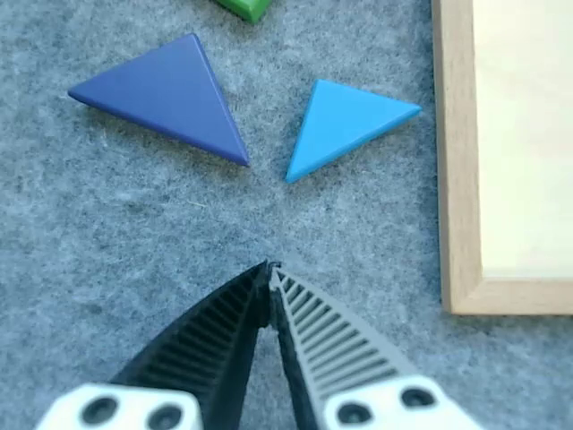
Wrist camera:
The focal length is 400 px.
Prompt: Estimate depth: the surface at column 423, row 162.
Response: 13.2 cm

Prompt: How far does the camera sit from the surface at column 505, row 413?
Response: 12.5 cm

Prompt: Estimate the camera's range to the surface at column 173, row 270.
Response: 13.5 cm

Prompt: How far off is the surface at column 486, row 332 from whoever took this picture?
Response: 12.7 cm

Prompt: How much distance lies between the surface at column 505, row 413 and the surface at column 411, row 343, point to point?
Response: 3.5 cm

